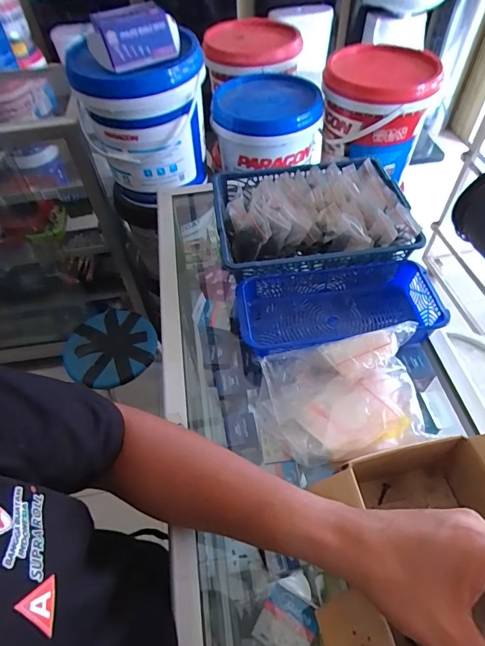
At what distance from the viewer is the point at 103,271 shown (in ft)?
5.24

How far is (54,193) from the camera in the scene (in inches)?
47.85

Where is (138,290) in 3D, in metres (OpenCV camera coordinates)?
(-0.416, -0.131, 1.561)

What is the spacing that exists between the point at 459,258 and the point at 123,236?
170.2 cm

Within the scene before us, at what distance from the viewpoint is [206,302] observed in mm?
742

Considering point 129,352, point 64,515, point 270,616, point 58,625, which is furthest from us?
point 129,352

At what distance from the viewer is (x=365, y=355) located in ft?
1.51

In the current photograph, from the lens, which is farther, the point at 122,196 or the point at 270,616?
the point at 122,196

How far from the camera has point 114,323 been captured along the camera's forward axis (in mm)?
1419

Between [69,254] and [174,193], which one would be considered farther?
[69,254]

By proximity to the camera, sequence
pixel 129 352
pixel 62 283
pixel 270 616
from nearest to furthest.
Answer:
pixel 270 616
pixel 129 352
pixel 62 283

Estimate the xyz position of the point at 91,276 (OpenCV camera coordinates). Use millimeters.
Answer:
(-622, -190, 1608)

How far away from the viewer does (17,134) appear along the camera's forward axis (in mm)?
1101

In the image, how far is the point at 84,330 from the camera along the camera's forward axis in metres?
1.39

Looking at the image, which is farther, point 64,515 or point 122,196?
point 122,196

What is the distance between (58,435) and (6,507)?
8.0cm

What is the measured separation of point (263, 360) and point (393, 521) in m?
0.24

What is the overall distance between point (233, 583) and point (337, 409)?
521 millimetres

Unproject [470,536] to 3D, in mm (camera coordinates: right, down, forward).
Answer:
(141, 133, 242)

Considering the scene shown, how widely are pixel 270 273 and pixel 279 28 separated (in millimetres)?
1133

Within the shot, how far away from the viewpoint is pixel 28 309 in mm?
1647

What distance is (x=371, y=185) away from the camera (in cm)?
67.0

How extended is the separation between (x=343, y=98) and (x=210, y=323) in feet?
2.47
